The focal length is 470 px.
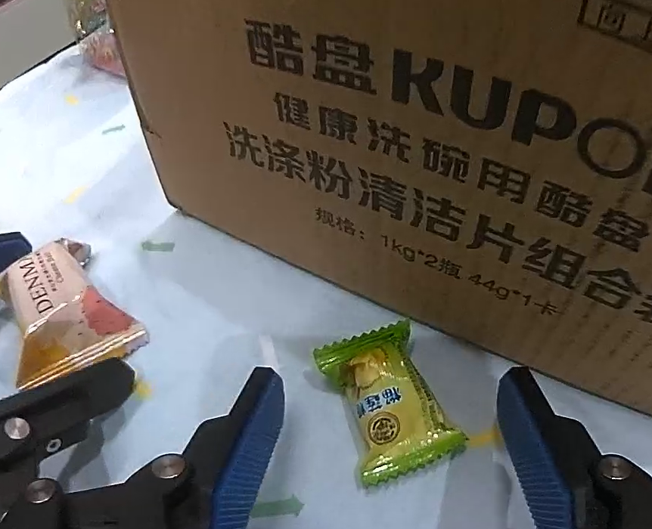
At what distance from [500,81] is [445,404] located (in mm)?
96

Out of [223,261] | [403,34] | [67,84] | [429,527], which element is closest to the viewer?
[403,34]

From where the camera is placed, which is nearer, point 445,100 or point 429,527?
point 445,100

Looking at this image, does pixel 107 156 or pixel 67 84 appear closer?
pixel 107 156

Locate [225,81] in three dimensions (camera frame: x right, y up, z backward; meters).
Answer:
(-0.028, 0.048, -0.115)

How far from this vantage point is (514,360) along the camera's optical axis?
13.5 cm

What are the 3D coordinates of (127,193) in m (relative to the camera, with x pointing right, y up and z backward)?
(-0.095, 0.033, -0.207)

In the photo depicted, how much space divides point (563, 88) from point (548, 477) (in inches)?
2.85

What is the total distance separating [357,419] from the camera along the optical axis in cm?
12.7

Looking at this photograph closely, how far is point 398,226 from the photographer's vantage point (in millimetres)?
119

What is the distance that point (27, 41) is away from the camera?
34.76 inches

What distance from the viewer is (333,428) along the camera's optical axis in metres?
0.133

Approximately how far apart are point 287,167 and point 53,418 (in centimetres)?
9.6

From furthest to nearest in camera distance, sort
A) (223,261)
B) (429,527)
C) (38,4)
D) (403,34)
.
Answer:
(38,4) → (223,261) → (429,527) → (403,34)

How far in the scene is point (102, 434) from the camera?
13.5 cm

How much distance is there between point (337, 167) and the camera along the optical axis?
0.378 feet

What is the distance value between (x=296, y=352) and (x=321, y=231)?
4.0 centimetres

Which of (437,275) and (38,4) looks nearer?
(437,275)

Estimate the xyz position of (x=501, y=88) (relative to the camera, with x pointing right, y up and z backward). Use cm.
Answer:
(3.1, 3.1, -7.5)

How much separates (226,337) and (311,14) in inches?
4.21

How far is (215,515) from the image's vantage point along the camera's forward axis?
67mm

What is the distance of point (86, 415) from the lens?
4.54 inches
